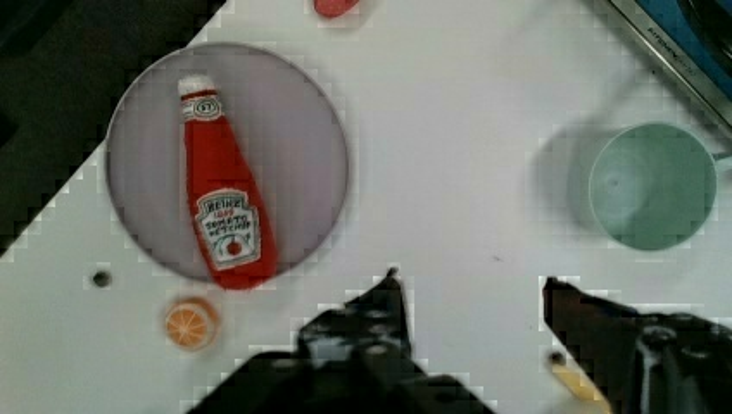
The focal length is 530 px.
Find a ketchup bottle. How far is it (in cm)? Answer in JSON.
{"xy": [223, 202], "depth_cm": 51.1}
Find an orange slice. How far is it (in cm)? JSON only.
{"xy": [190, 321], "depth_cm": 55.5}
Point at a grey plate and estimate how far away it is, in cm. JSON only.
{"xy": [147, 171], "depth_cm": 55.3}
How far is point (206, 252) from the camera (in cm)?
50.7
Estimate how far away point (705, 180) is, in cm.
51.9
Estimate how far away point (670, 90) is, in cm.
57.5
